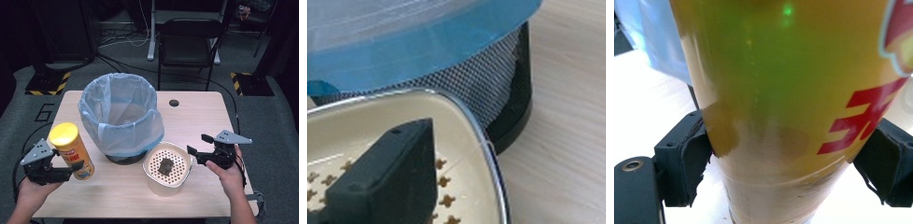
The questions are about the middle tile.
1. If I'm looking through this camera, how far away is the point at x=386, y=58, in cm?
19.8 cm or so.
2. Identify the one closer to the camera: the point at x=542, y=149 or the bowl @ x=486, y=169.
The bowl @ x=486, y=169, it seems.
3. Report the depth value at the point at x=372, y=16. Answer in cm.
It's 18.8 cm away.
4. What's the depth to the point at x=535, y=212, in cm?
Maybe 28.4 cm.
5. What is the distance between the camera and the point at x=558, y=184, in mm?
Depth: 298 mm.
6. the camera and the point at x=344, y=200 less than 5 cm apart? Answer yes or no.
No
